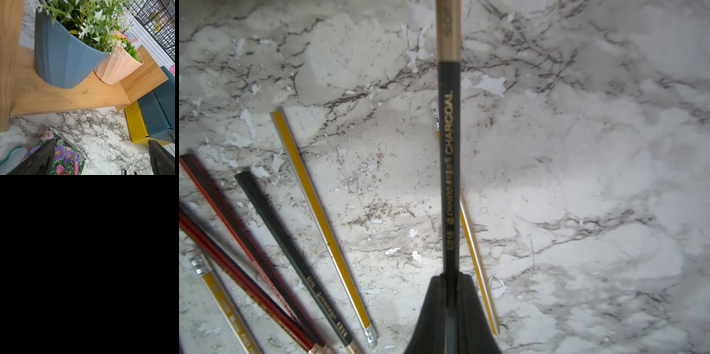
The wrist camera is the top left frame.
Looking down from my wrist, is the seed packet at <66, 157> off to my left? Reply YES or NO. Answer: YES
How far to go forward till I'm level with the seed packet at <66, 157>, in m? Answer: 0.060 m
